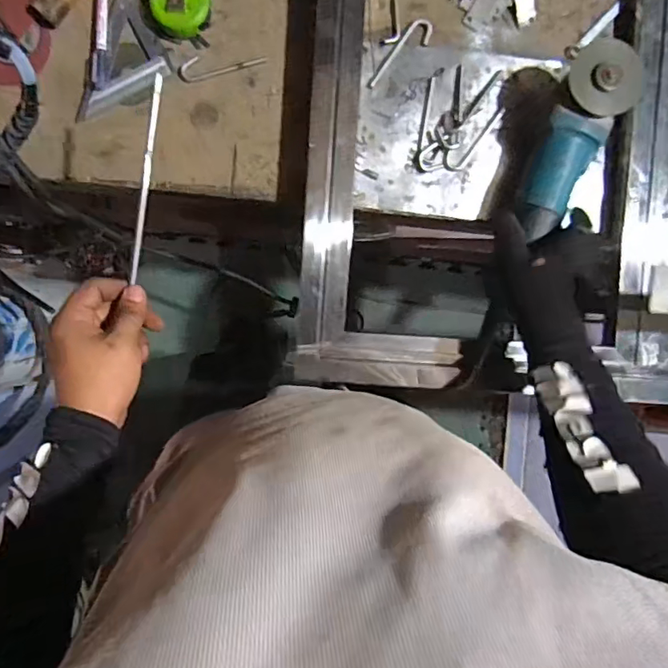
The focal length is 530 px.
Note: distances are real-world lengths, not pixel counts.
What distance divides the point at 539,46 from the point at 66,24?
53.8 cm

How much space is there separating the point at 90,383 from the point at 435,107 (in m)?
0.471

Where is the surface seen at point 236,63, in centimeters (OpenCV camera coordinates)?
(-11.2, -31.1, 58.5)

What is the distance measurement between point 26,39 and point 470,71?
19.78 inches

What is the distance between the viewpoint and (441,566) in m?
0.230

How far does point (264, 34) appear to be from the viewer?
1.912 feet

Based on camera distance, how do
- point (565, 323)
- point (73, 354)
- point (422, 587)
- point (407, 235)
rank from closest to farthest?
1. point (422, 587)
2. point (73, 354)
3. point (565, 323)
4. point (407, 235)

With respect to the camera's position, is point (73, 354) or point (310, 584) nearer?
point (310, 584)

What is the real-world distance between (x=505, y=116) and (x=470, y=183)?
8.3 centimetres

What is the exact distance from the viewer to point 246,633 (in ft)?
0.659

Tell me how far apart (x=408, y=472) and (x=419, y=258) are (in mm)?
1101

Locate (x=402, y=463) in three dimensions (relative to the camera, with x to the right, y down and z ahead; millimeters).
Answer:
(39, 75, 316)

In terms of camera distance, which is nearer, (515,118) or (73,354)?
(73,354)

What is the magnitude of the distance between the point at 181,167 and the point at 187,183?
1.8 centimetres

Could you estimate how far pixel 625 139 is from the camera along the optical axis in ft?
1.928

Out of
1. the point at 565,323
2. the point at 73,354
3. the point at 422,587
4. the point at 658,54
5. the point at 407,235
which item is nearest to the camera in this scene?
the point at 422,587

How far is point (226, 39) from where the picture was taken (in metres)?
0.582

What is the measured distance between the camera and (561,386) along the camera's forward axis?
47.9 cm

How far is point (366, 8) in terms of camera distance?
583 millimetres

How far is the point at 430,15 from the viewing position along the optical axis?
0.591 meters

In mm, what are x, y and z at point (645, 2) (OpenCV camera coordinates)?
(332, -355, 568)

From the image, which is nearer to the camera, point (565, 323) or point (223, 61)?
point (565, 323)

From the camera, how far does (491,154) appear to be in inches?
24.17
